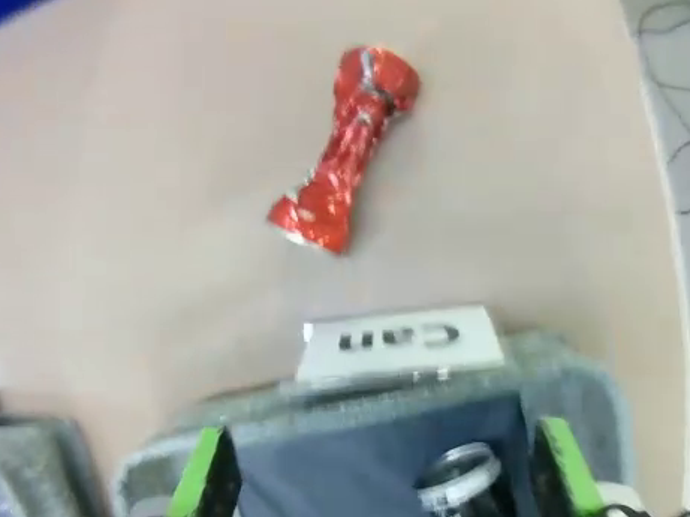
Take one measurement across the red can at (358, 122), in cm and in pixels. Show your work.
Physical size ≈ 12.1 cm
Opposite edges: (302, 243), (392, 51)
Apparent size = sqrt((392 - 302)^2 + (243 - 51)^2) = 212 px
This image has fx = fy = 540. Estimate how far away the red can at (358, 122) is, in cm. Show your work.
Distance = focal length * physical size / apparent size = 540 * 12.1 / 212 = 30.8 cm
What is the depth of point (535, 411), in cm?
32.6
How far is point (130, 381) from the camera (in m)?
0.361
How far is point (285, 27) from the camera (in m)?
0.345
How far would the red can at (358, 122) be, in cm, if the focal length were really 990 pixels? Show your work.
Distance = focal length * physical size / apparent size = 990 * 12.1 / 212 = 56.5 cm
